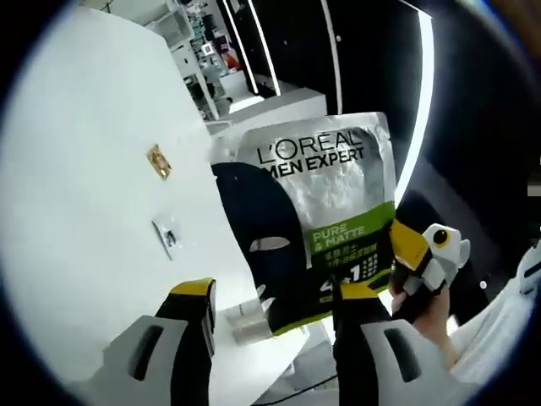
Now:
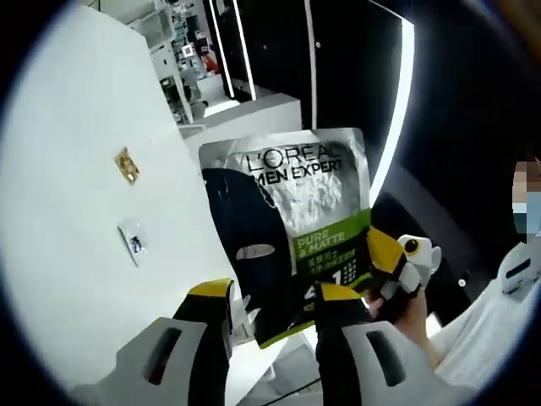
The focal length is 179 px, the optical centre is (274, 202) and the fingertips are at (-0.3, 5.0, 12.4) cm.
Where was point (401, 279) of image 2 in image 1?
[425, 276]
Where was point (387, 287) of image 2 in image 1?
[410, 282]
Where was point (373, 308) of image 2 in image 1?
[396, 301]
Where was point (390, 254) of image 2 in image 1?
[414, 249]
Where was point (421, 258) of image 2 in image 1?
[449, 251]
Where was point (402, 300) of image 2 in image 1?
[426, 296]
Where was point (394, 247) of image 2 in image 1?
[418, 242]
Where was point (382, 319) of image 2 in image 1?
[400, 317]
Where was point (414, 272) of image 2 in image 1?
[439, 269]
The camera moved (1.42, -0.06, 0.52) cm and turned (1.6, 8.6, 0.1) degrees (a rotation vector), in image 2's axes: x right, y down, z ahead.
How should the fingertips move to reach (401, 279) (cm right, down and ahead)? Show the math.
Same point in image 1: (425, 276)
Lens distortion: too large to triangulate
Depth ≈ 13.9 cm
Right of the camera ≈ 13.3 cm
Down from the camera ≈ 8.0 cm
From the fingertips = (right, down, depth) − fingertips = (13.3, 8.0, 13.9) − (-0.3, 5.0, 12.4) = (13.6, 3.0, 1.5) cm
If I closed now, would that point be between the fingertips? no
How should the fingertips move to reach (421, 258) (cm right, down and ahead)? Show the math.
Same point in image 1: (449, 251)
Lens distortion: too large to triangulate
Depth ≈ 16.7 cm
Right of the camera ≈ 19.3 cm
Down from the camera ≈ 7.3 cm
From the fingertips = (right, down, depth) − fingertips = (19.3, 7.3, 16.7) − (-0.3, 5.0, 12.4) = (19.6, 2.3, 4.3) cm
If I closed now, would that point be between the fingertips? no
